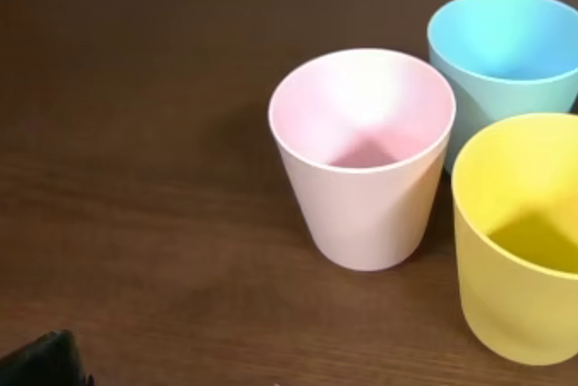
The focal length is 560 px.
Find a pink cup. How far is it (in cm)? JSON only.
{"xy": [361, 110], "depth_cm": 26.8}
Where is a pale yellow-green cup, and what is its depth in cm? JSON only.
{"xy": [570, 196], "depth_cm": 23.2}
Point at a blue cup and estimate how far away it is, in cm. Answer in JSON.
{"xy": [513, 40], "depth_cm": 29.4}
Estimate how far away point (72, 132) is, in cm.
35.7
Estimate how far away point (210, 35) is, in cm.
43.1
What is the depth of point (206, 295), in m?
0.265
